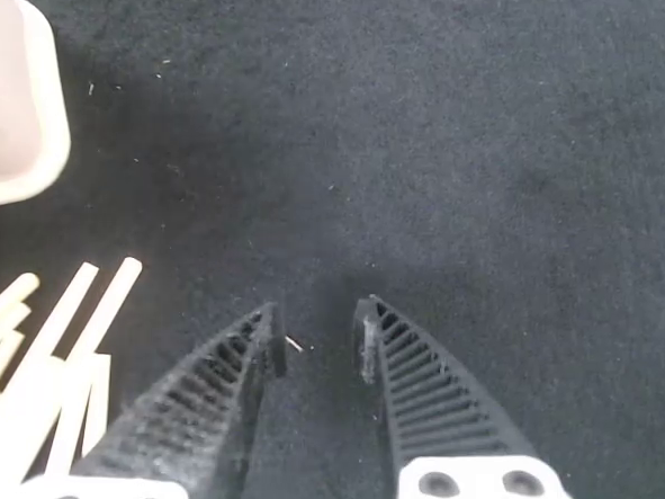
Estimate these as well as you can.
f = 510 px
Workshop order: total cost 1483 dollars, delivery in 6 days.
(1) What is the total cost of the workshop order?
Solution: The total cost of the order is 1483 dollars.
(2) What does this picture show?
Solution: A gripper with two dark ribbed fingers is held over a dark surface, with several pale sticks at the lower left and part of a pale, rounded container at the upper left.
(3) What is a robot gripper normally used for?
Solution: It is normally used to grasp, hold and move objects.
(4) What's the depth of the point @ 16,113 in this frame? Tell me briefly.
Solution: Maybe 15.7 cm.
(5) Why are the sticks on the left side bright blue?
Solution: The sticks aren't blue; they are a pale cream or yellowish colour.
